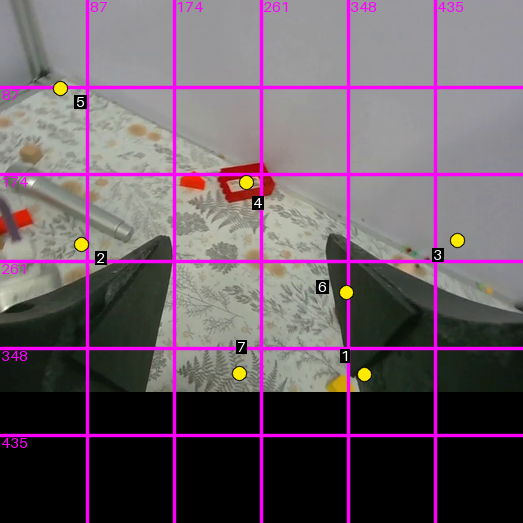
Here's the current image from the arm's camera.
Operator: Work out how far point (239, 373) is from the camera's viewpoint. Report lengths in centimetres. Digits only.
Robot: 49.8
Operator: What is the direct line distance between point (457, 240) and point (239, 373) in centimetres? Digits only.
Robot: 47.5
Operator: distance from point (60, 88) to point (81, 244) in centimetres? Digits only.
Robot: 42.9
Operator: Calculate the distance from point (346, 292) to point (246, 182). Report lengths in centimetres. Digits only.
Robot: 59.4
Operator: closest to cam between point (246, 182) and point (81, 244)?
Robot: point (81, 244)
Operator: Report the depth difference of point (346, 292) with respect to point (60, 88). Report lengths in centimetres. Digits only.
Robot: -66.8
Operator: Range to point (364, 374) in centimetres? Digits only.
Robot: 10.5
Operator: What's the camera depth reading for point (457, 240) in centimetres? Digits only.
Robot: 68.2
